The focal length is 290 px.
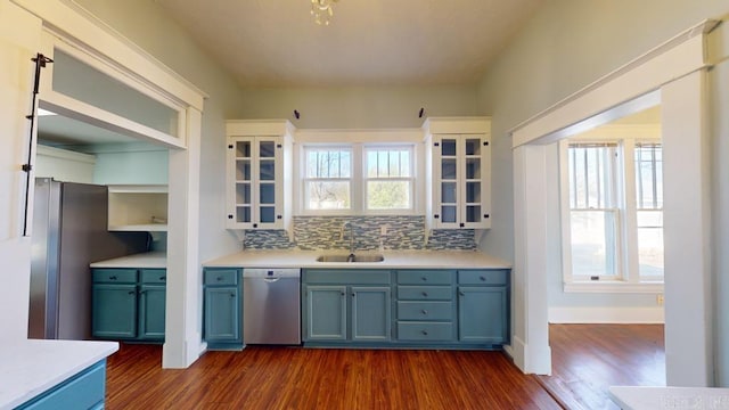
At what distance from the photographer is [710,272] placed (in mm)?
1151

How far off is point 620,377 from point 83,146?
6487mm

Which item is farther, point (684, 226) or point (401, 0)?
point (401, 0)

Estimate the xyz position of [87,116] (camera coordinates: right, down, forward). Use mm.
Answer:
(-1626, -517, 1718)

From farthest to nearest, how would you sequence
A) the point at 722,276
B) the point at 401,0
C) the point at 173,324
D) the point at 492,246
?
the point at 492,246, the point at 173,324, the point at 401,0, the point at 722,276

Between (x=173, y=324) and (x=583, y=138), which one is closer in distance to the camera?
(x=173, y=324)

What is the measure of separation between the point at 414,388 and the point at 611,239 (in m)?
3.24

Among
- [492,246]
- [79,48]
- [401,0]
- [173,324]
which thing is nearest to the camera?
[79,48]

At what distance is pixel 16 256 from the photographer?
1.30 meters

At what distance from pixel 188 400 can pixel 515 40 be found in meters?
3.93

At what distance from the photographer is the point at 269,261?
2982mm

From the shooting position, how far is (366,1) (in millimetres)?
2154

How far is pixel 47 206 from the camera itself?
271cm

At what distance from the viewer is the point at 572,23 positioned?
1.91 metres

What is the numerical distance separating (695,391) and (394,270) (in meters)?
2.09

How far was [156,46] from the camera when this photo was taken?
2223 millimetres

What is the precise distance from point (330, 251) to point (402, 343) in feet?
4.43

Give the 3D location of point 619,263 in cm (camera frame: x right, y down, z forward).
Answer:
(317, 73, 365)

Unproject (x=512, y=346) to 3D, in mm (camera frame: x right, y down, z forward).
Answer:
(1364, 1311, 2709)

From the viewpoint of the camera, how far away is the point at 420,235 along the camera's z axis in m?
3.63

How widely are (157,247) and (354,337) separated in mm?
2890

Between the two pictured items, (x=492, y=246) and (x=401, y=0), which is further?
(x=492, y=246)

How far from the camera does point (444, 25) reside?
95.7 inches
